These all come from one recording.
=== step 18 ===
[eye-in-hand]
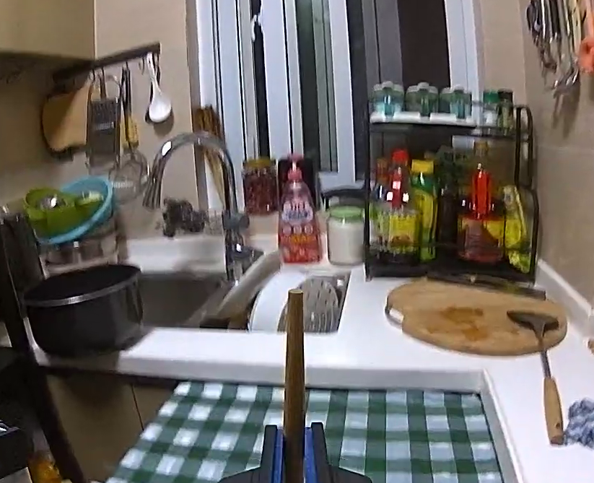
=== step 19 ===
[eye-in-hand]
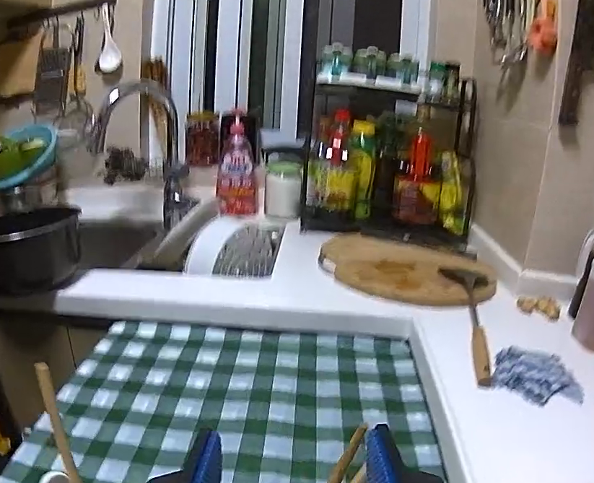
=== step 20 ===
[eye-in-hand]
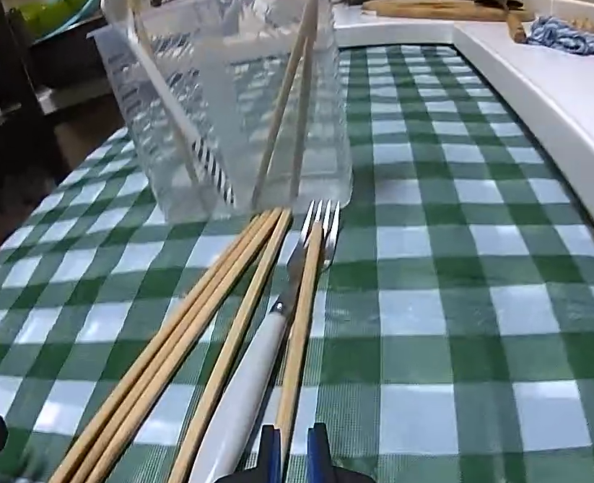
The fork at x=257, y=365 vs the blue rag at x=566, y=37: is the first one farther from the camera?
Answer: no
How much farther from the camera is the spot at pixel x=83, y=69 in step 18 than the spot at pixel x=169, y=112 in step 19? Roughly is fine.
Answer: 190 mm
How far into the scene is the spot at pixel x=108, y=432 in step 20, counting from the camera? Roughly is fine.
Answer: 170 mm
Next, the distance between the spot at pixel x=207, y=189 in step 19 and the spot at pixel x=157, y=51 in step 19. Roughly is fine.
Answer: 461 mm
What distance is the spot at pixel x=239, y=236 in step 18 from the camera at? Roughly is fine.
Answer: 1081 mm
